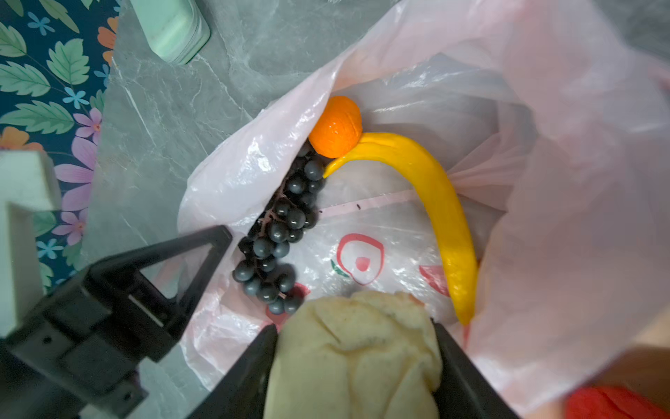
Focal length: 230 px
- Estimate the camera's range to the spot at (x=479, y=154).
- 20.6 cm.
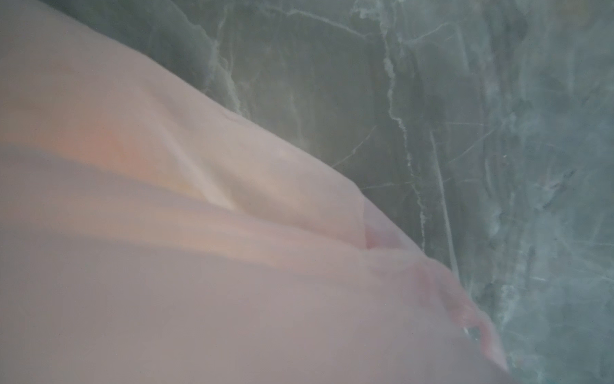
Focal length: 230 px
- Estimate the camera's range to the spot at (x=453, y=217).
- 14.6 cm.
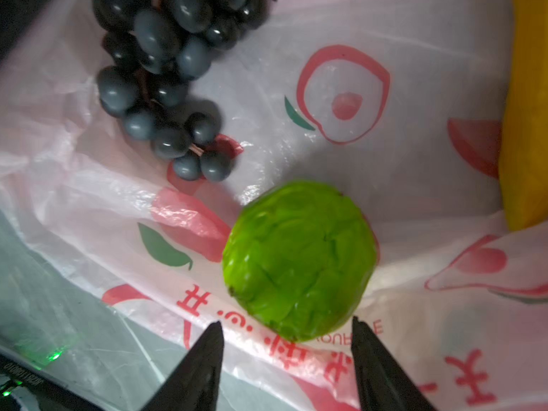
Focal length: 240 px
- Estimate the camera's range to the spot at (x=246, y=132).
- 14.7 cm.
